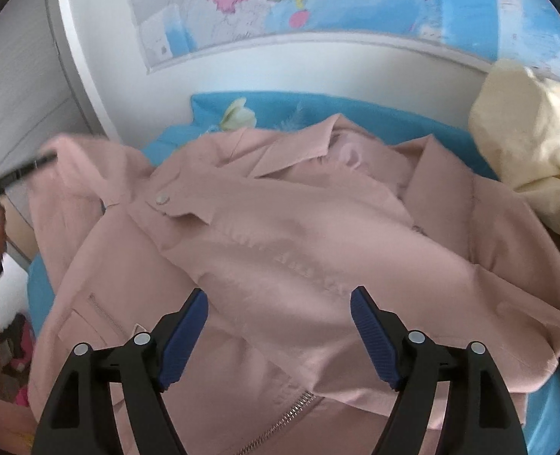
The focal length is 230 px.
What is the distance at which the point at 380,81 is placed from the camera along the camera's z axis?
21.5cm

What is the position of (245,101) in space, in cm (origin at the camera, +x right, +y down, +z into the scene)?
(-5.4, -20.1, 33.7)

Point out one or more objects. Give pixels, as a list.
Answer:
- pink jacket [297,252]

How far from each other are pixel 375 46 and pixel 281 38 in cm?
12.7

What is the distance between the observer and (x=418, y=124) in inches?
8.08

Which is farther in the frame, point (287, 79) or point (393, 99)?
point (287, 79)

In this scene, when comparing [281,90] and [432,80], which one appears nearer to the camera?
[432,80]

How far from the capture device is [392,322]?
0.247 feet

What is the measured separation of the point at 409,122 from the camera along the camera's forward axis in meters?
0.211

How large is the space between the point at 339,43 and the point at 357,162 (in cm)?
15.2

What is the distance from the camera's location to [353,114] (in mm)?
247

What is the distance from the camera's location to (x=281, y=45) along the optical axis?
25.0 cm

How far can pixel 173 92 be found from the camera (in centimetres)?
46.1

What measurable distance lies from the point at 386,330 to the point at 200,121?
0.469 m

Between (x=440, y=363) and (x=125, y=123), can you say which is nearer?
(x=440, y=363)

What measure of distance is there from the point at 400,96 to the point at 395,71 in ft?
0.098

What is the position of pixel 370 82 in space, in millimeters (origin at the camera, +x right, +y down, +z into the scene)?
(105, -168, 224)

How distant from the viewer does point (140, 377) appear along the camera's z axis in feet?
0.154
